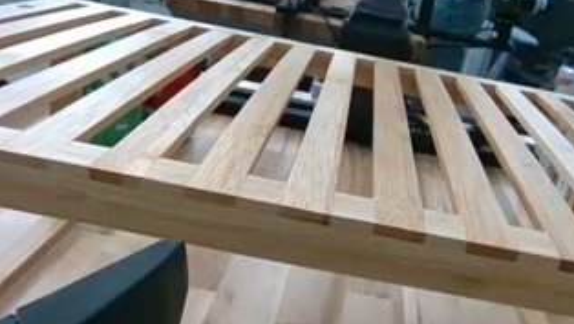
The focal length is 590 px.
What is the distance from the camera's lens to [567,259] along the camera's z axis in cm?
16.1

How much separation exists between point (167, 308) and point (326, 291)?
1.120ft

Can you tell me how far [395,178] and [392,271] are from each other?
4.3cm

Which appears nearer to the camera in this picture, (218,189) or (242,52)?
(218,189)

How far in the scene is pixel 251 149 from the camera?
201 mm

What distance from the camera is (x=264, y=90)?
27.6 centimetres

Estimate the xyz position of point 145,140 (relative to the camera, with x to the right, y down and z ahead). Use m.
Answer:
(-0.046, -0.007, 0.203)

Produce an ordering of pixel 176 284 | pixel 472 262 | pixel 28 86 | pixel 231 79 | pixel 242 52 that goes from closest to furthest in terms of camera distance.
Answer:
pixel 176 284, pixel 472 262, pixel 28 86, pixel 231 79, pixel 242 52

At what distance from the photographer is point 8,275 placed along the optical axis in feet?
1.30

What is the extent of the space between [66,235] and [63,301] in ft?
1.30

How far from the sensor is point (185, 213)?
172 millimetres

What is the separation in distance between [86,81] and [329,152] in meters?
0.11

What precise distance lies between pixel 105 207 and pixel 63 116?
0.05 metres

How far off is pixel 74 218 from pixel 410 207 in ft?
0.32

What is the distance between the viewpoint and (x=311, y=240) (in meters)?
0.17

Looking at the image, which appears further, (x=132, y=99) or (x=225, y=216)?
(x=132, y=99)

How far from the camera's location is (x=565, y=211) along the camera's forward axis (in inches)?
7.76

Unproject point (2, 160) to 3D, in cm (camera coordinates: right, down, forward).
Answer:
(-7.8, 0.0, 17.4)

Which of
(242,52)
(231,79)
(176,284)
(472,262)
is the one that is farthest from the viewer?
(242,52)

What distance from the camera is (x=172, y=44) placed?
0.33 metres

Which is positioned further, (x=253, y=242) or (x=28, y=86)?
(x=28, y=86)

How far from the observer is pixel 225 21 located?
1.88 meters

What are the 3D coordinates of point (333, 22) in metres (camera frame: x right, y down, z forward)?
(0.145, -0.420, 1.789)
